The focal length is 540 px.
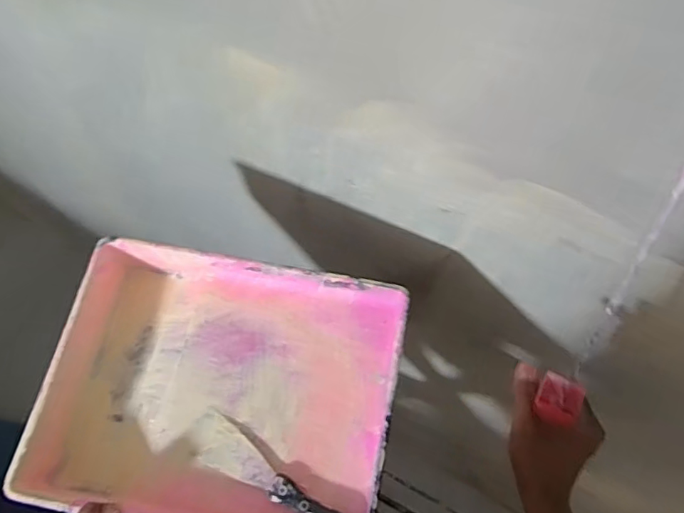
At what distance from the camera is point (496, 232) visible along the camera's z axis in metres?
0.570

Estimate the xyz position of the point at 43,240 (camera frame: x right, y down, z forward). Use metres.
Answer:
(-0.986, -0.053, 1.743)

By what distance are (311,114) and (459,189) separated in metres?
0.173

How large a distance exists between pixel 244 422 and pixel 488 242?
12.85 inches

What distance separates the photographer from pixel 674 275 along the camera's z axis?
19.02 inches

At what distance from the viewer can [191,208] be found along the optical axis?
1.033m

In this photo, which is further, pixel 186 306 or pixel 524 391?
pixel 186 306

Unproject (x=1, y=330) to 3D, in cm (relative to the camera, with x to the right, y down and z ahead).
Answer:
(-114.1, 24.9, 175.5)

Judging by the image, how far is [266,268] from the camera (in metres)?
0.601

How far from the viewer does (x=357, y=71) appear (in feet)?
1.583

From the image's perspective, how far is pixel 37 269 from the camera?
1.760m

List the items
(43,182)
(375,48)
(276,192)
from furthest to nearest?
(43,182)
(276,192)
(375,48)

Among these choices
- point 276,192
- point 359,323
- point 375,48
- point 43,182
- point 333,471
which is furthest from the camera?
point 43,182

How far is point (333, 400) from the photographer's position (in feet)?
1.853

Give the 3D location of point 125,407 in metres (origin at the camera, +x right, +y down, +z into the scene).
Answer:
(-0.252, 0.176, 0.611)

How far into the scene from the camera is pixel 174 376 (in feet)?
1.933

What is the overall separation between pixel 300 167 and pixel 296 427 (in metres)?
0.315

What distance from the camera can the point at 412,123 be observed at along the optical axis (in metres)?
0.497

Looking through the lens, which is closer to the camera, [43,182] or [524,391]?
[524,391]

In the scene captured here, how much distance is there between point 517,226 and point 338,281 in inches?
7.68

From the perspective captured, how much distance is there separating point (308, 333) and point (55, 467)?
310 mm

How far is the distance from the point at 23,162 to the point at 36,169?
0.041m

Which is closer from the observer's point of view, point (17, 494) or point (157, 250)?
point (17, 494)
